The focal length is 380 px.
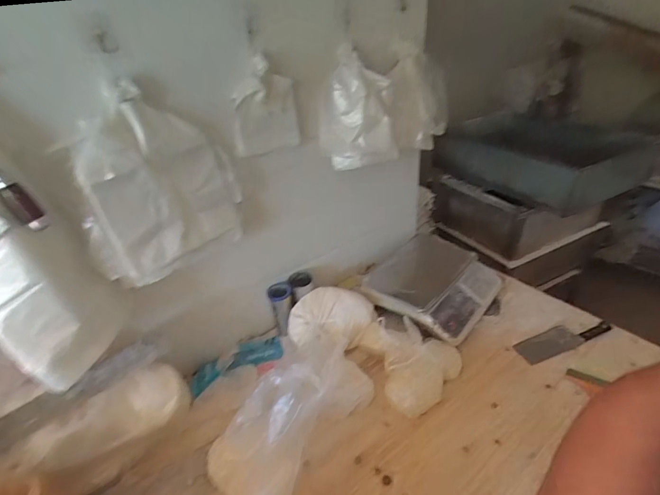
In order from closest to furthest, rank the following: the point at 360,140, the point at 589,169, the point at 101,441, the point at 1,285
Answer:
1. the point at 1,285
2. the point at 101,441
3. the point at 360,140
4. the point at 589,169

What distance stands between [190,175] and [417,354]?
0.666 metres

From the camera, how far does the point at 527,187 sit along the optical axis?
1401 millimetres

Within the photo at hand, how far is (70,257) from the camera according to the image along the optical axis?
0.714 meters

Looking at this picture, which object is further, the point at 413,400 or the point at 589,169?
the point at 589,169

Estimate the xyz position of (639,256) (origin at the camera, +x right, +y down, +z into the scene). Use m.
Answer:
(1.714, 0.051, 2.085)

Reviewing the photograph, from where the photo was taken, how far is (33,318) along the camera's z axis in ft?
2.010

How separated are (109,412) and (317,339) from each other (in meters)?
0.472

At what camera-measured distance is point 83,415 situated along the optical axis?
2.269 feet

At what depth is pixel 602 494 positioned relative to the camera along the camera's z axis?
1.158 ft

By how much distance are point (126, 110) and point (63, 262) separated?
31.3 cm

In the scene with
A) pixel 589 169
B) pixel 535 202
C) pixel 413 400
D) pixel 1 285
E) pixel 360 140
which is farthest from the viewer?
pixel 535 202

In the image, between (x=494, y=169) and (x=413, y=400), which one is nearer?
(x=413, y=400)

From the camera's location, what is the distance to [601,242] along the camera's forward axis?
2106mm

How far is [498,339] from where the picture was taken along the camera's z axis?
101.7cm

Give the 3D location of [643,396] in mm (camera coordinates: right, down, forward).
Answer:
(308, 146, 369)

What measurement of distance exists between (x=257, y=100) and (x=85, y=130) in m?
0.317

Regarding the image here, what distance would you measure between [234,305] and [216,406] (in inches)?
11.13

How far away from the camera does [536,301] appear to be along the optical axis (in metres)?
1.113

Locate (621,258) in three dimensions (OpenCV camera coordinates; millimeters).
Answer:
(1614, 62, 2082)

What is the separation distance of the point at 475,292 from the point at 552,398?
338 millimetres

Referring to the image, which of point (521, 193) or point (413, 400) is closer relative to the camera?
point (413, 400)

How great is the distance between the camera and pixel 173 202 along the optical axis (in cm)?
74.7
